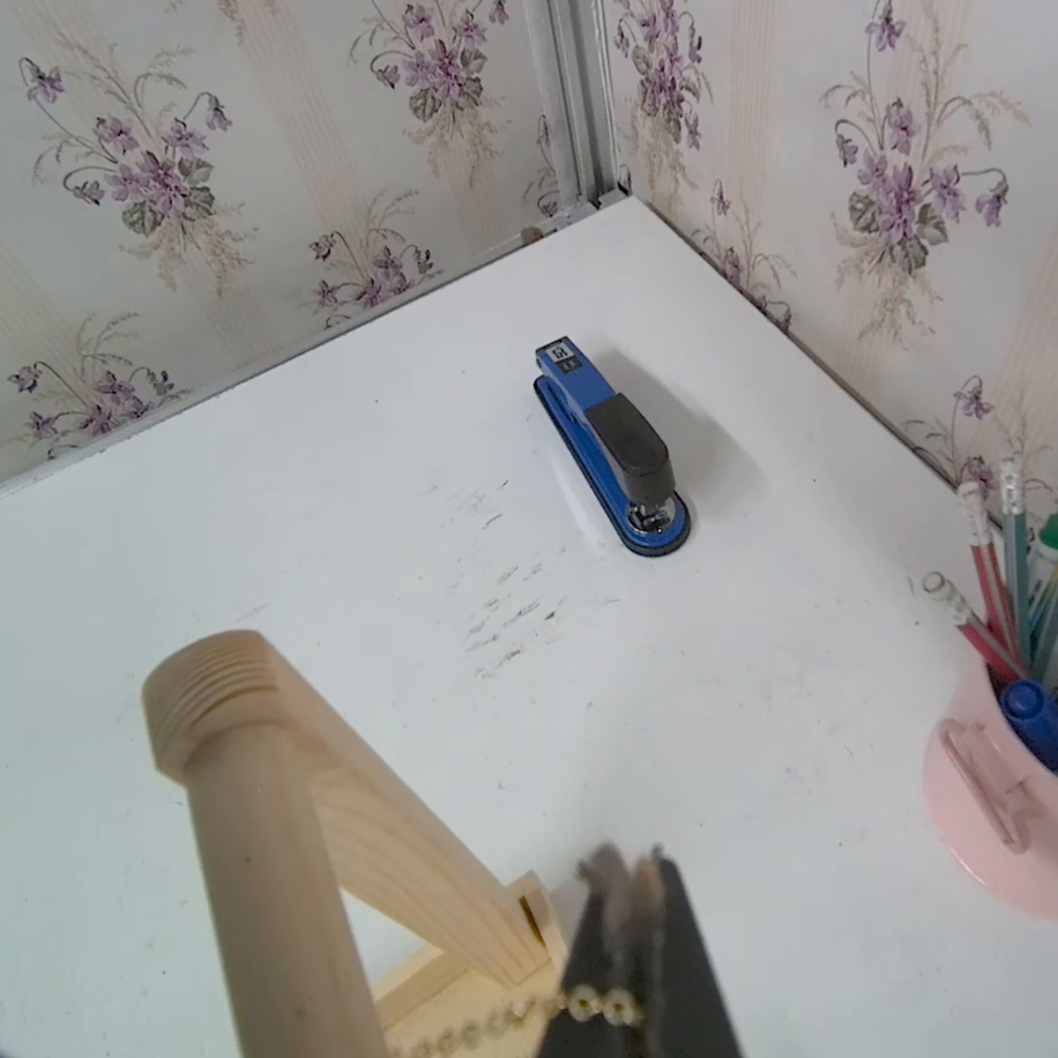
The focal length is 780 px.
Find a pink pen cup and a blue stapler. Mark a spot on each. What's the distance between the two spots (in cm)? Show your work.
Pink pen cup: at (1057, 851), depth ≈ 26.5 cm
Blue stapler: at (610, 438), depth ≈ 42.4 cm
Gap across the image ≈ 20.5 cm
Depth gap = 42.4 − 26.5 = 15.9 cm
Total distance = √(gap across the image² + depth gap²) = √(20.5² + 15.9²) = 25.9 cm
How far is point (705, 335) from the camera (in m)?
0.54
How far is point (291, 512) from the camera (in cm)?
48.8
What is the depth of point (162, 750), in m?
0.13
